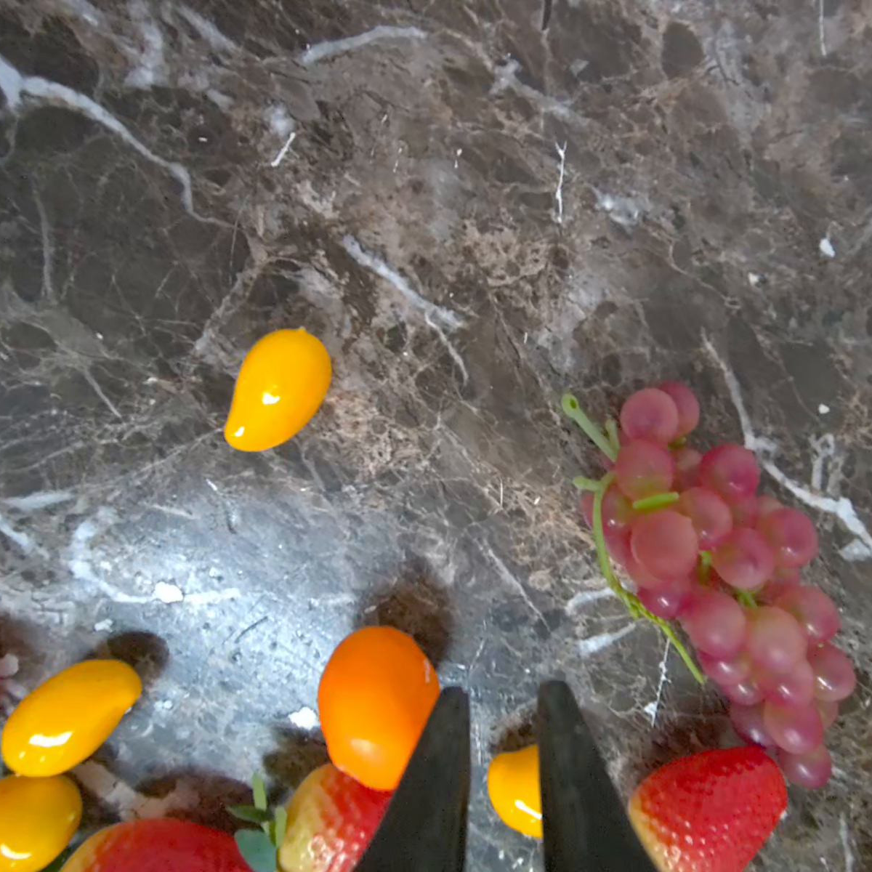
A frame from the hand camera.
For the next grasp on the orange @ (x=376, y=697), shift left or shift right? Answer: Left.
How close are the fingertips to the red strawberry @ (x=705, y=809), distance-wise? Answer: 12.1 cm.
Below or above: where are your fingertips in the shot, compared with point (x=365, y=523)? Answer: Below.
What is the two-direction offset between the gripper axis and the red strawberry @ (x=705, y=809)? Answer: 6.9 cm to the right, 9.4 cm down.
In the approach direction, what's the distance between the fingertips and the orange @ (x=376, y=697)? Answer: 3.4 cm.
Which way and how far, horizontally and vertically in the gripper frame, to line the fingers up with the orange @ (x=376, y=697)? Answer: 3.6 cm to the left, 4.2 cm down.
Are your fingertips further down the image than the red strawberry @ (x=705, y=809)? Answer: No.
